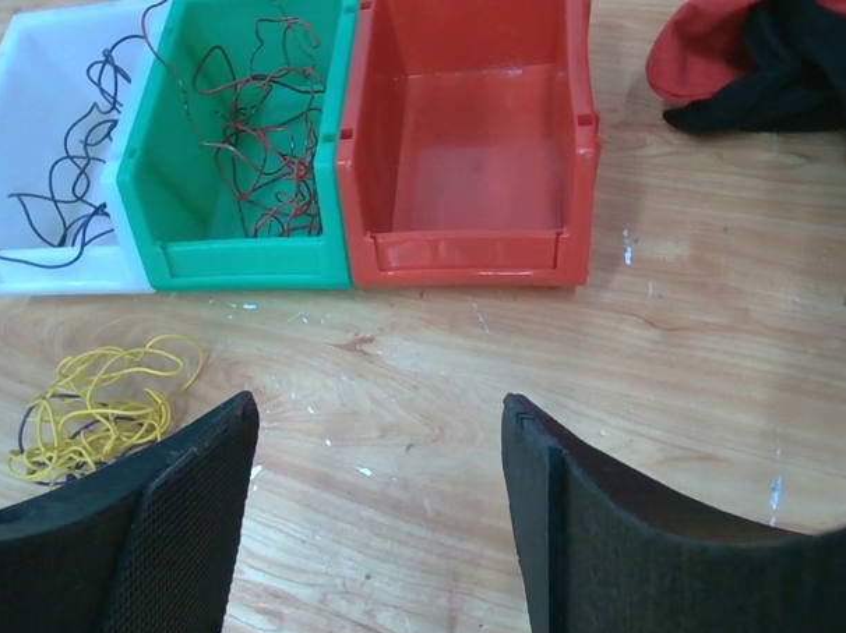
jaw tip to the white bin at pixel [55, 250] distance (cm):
29.1
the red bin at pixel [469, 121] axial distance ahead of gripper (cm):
26.5
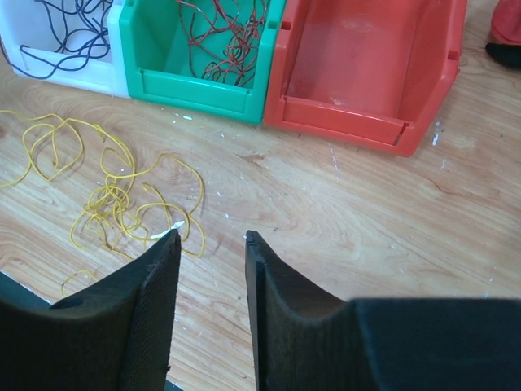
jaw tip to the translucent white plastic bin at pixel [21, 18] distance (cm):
29.2
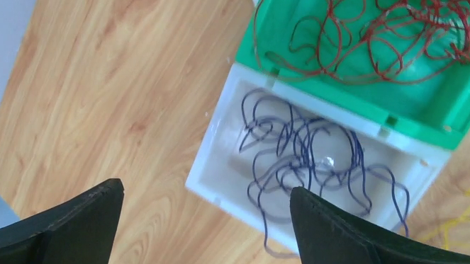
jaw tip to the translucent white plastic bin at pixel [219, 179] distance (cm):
13.5
